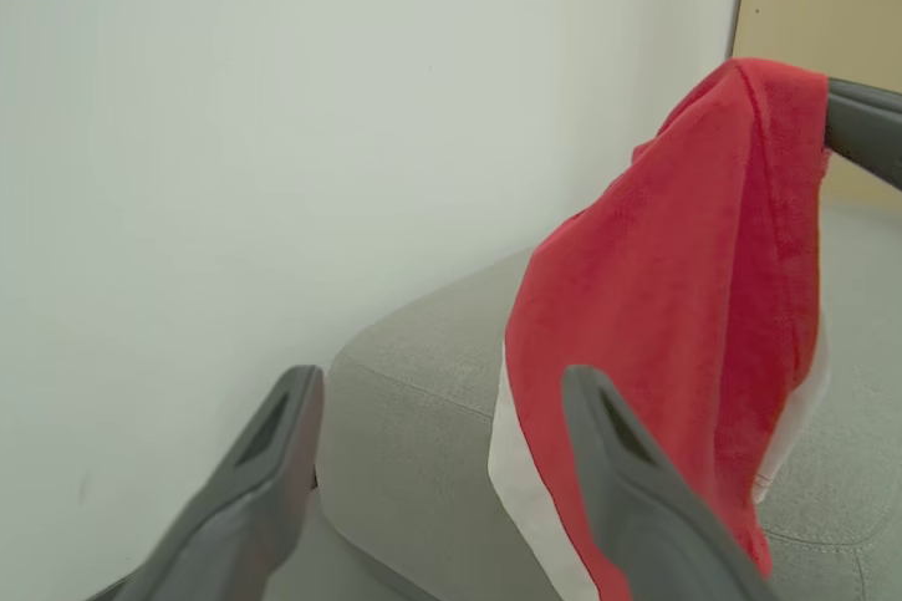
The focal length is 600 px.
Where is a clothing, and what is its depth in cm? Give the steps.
Position in the image: (667, 298)
Edges: (511, 313), (810, 406)
Size in pixels = sqrt((810 - 511)^2 + (406 - 313)^2) = 313 px
Physical size: about 14.6 cm
Distance = focal length * physical size / size in pixels = 600 * 14.6 / 313 = 28.0 cm
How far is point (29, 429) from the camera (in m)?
0.635
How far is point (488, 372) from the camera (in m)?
0.588
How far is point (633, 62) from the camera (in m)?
1.441
